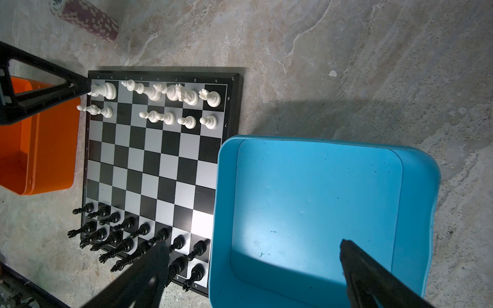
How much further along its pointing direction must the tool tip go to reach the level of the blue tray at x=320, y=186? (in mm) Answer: 100mm
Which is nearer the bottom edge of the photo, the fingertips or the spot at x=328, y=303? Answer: the spot at x=328, y=303
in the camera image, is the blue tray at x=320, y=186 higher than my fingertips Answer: yes
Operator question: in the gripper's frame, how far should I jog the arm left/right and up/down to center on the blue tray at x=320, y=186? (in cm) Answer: 7.9cm to the right; 3.8cm down
